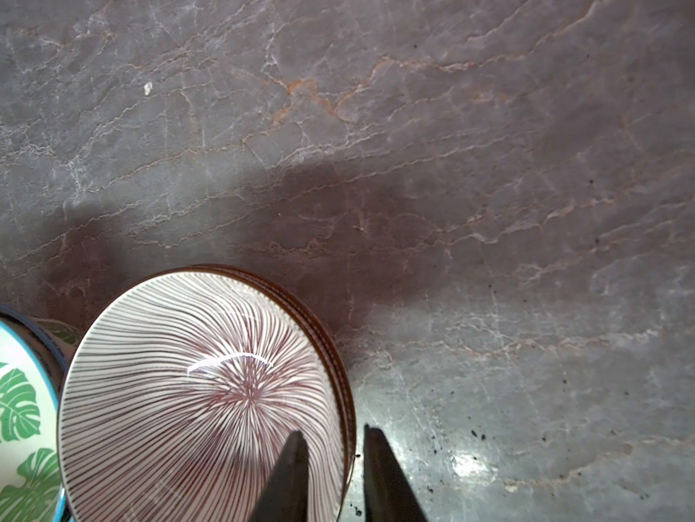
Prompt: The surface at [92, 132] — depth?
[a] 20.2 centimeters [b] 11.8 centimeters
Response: a

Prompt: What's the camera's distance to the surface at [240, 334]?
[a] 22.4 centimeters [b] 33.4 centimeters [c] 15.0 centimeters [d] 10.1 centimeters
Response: c

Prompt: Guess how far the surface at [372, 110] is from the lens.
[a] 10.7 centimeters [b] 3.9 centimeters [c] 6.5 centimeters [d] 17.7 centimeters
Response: d

